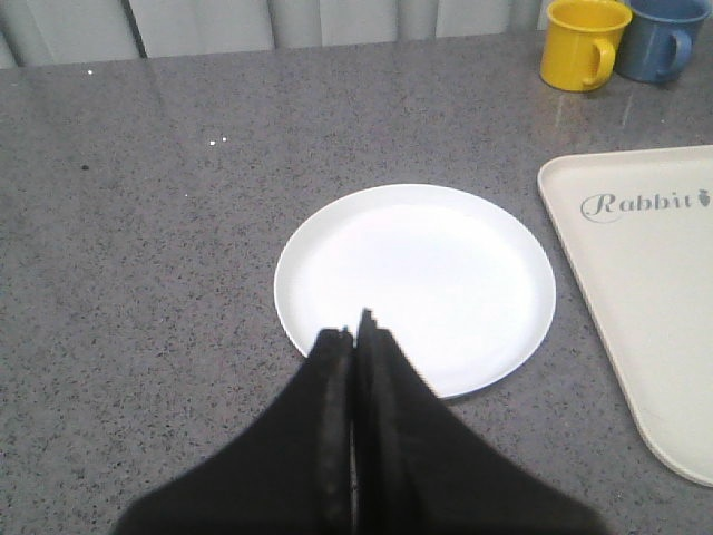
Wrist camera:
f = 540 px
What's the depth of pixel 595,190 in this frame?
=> about 0.438 metres
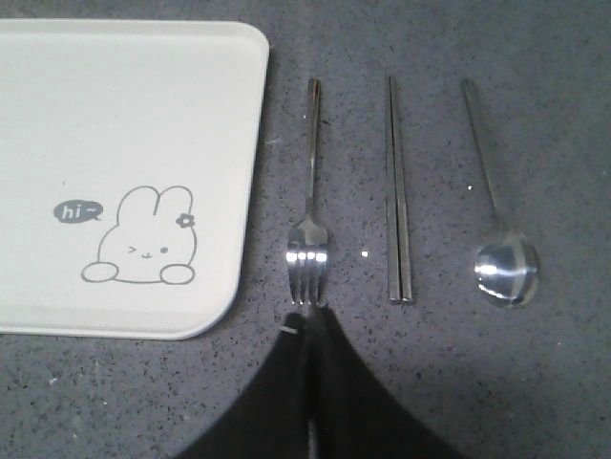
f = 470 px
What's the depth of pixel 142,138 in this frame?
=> about 0.342 metres
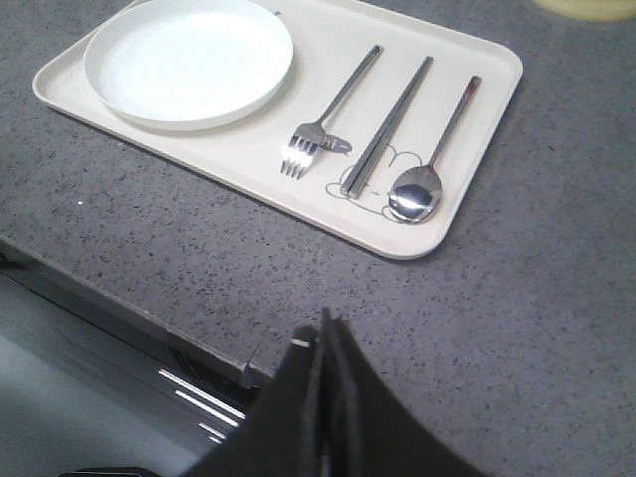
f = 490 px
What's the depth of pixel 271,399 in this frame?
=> about 0.081 metres
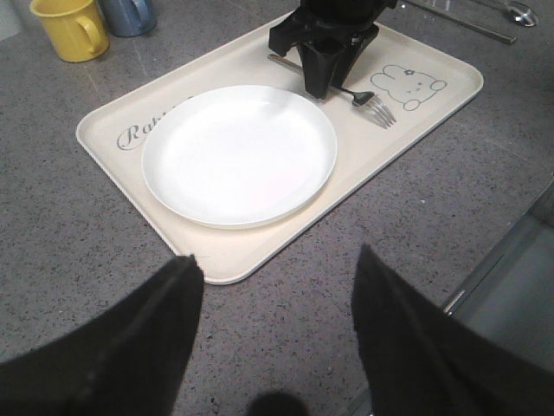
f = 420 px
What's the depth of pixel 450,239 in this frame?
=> about 0.347 metres
